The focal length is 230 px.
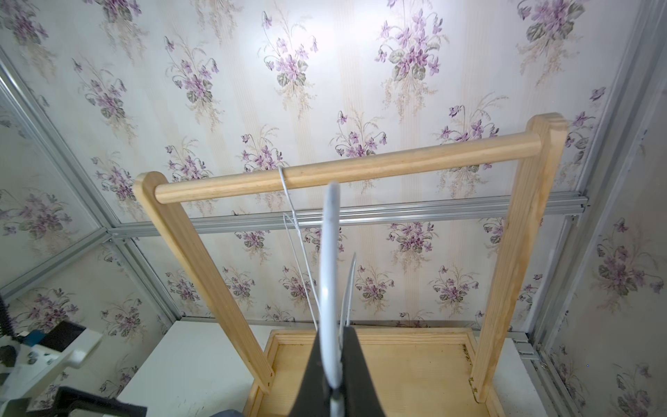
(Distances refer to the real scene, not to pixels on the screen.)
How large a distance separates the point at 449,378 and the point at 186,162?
0.83 m

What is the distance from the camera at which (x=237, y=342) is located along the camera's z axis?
497mm

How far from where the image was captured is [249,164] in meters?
0.58

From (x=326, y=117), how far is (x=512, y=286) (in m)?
0.43

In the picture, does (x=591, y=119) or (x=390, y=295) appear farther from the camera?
(x=390, y=295)

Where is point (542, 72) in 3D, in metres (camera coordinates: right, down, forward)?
(0.350, -0.213, 0.394)

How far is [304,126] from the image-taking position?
514 mm

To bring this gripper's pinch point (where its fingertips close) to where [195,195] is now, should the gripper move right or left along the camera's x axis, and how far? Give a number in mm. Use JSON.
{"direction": "left", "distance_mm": 203}

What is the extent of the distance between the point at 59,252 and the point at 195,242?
1.723 feet

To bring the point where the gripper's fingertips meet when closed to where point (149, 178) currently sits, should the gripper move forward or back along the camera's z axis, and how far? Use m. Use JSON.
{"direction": "forward", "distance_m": 0.238}

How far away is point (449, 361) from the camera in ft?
1.99

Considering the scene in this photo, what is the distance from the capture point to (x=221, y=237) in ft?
2.30

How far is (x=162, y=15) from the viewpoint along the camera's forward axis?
455mm

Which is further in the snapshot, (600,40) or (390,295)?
(390,295)

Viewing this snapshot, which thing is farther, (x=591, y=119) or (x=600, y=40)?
(x=591, y=119)

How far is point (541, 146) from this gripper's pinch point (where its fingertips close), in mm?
306

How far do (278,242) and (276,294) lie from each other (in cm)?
19.8

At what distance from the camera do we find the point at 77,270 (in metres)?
0.64

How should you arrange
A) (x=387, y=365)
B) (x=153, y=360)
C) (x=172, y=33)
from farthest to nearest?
1. (x=153, y=360)
2. (x=387, y=365)
3. (x=172, y=33)

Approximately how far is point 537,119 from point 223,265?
2.669 ft

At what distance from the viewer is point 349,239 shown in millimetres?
631

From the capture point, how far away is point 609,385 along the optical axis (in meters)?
0.45

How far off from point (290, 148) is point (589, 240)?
2.096 feet

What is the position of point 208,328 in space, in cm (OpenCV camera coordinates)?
(-45.0, 39.8, 82.4)

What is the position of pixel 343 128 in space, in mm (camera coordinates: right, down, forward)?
(16, -158, 500)

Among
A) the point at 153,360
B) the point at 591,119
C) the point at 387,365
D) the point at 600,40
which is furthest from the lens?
the point at 153,360

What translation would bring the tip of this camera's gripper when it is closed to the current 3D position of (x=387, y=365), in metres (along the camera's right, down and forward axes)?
(0.138, 0.341, 0.526)
